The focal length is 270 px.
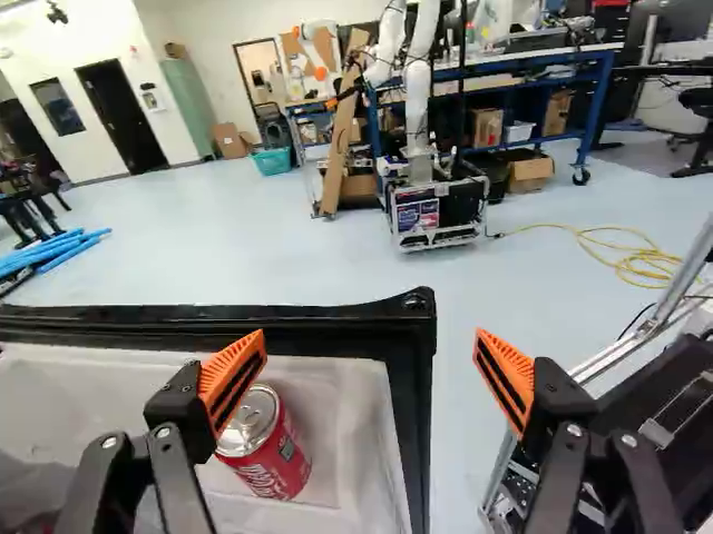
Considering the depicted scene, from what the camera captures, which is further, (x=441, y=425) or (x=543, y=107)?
(x=543, y=107)

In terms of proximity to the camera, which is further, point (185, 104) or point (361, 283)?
point (185, 104)

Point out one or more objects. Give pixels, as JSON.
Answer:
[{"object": "red can", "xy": [273, 460]}]

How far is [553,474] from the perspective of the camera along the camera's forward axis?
3.48 inches

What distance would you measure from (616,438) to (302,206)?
2.902 metres

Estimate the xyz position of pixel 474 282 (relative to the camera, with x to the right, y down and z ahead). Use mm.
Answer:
(577, 22, 1443)

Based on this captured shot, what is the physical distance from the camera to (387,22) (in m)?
1.278

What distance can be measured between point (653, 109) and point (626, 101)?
33.4 centimetres

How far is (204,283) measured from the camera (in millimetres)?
1761

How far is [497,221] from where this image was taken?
194.3 centimetres

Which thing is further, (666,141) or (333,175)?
(666,141)

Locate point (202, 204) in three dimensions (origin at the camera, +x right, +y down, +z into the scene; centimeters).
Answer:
(-205.1, -91.5, 327.8)

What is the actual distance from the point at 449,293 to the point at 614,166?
8.394 feet

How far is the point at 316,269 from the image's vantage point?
5.694 feet

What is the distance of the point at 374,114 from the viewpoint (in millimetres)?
1936

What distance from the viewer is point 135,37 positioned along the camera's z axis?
435.3 cm

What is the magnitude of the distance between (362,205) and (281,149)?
224.6 cm

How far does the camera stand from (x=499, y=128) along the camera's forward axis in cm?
208.1
